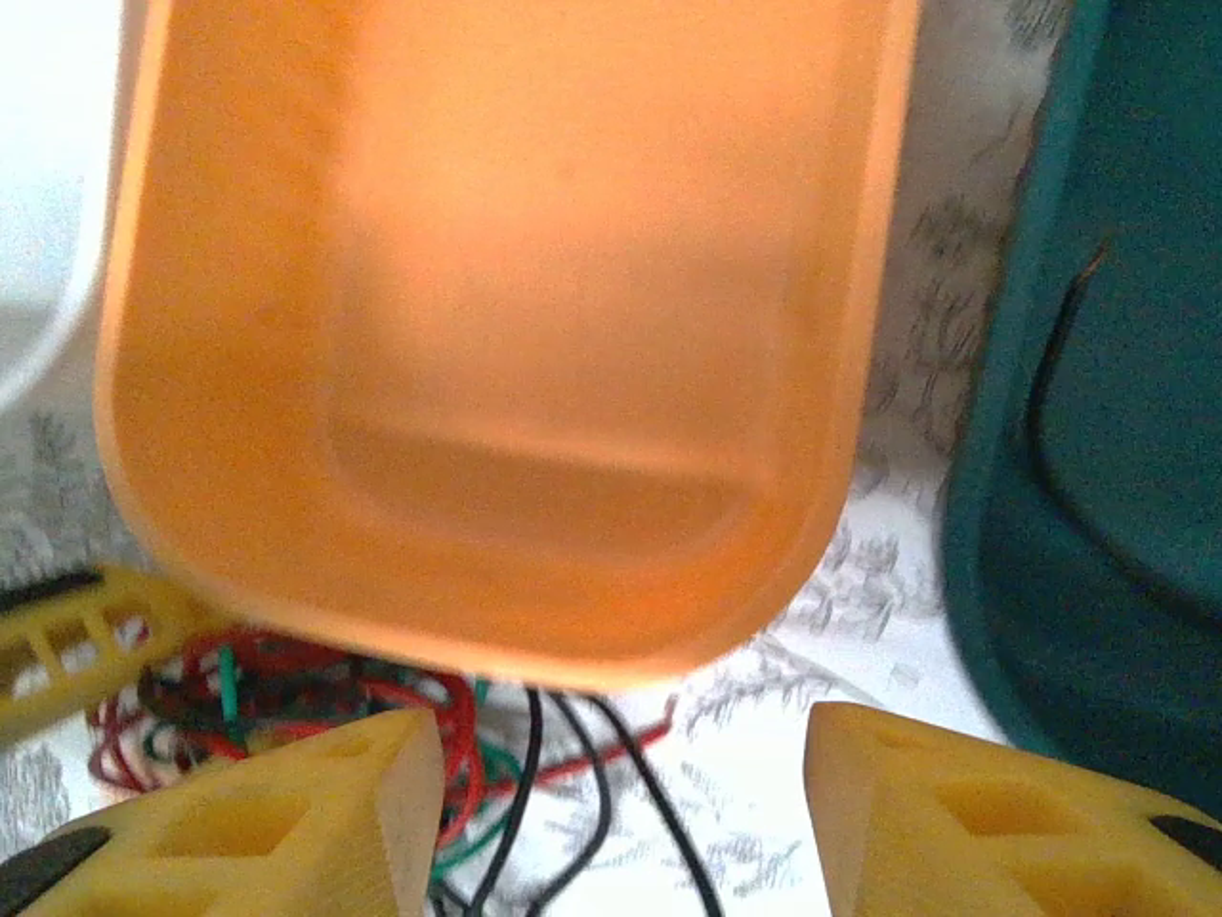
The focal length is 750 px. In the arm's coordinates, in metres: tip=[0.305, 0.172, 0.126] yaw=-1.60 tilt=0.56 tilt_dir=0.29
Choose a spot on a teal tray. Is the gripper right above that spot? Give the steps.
Teal tray: at (1089, 602)
Where the gripper would land: (671, 671)
Gap right in the image ≈ 0.097 m
Gap up in the image ≈ 0.006 m
Image right, in the arm's axes = (cos(yaw), sin(yaw)) = (cos(-1.60), sin(-1.60)) = (-0.029, -1.000)
Image up, in the arm's axes = (-sin(yaw), cos(yaw)) = (1.000, -0.029)
Move = gap right * image right + gap up * image up = 0.097 * (-0.029, -1.000) + 0.006 * (1.000, -0.029) = (0.003, -0.097) m
Goal = tip + move = (0.305, 0.172) + (0.003, -0.097) = (0.308, 0.075) m
Distance to move = sqrt(0.003^2 + (-0.097)^2) = 0.097 m
Lined up (within 0.02 m)? 0.097 >= 0.02, so no
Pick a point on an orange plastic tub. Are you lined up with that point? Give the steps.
Orange plastic tub: at (493, 287)
Where the gripper would land: (671, 671)
Gap right in the image ≈ -0.056 m
Gap up in the image ≈ 0.095 m
Image right, in the arm's axes = (cos(yaw), sin(yaw)) = (cos(-1.60), sin(-1.60)) = (-0.029, -1.000)
Image up, in the arm's axes = (-sin(yaw), cos(yaw)) = (1.000, -0.029)
Move = gap right * image right + gap up * image up = -0.056 * (-0.029, -1.000) + 0.095 * (1.000, -0.029) = (0.097, 0.053) m
Goal = tip + move = (0.305, 0.172) + (0.097, 0.053) = (0.402, 0.225) m
Distance to move = sqrt(0.097^2 + 0.053^2) = 0.111 m
Lined up (within 0.02 m)? 0.111 >= 0.02, so no
